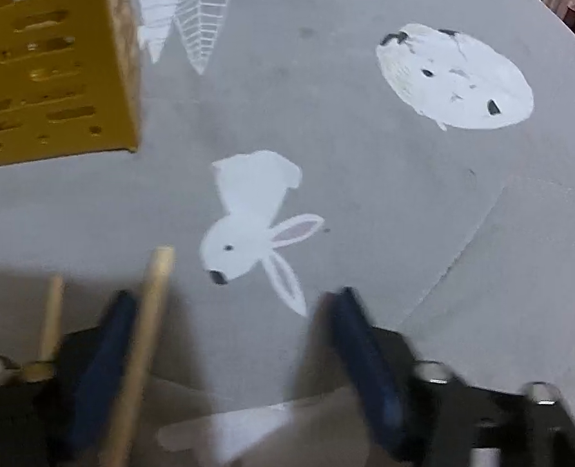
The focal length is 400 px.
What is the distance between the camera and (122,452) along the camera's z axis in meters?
0.095

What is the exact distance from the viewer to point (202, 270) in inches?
5.00

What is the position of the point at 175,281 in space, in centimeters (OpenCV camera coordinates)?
(-3.6, 1.6, 12.4)

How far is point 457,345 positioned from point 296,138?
0.101 metres

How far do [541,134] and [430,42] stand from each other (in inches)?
3.46

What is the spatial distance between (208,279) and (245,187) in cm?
3.8

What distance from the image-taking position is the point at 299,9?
0.692 feet

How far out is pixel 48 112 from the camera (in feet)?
0.406

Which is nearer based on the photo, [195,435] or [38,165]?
[195,435]

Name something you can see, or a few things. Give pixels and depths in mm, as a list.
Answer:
- chopstick (135, 386): 105 mm

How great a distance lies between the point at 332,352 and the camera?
12.0 centimetres

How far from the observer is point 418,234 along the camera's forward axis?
145 millimetres

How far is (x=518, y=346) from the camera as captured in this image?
0.126 m

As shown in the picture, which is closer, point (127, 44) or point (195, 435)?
point (195, 435)

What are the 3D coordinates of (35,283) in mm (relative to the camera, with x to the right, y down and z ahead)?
(-85, 19, 115)

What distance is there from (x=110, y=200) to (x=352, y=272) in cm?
9.1

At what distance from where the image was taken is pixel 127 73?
0.132 metres

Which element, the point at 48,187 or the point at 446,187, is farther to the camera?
the point at 446,187
